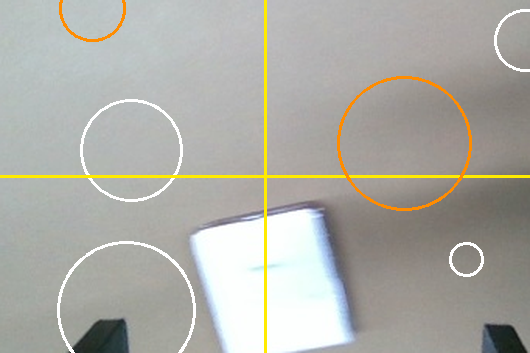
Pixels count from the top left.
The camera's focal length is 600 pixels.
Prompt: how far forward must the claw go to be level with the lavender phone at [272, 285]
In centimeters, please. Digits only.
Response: 19.1

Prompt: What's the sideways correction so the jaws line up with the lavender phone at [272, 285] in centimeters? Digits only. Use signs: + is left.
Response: 3.4

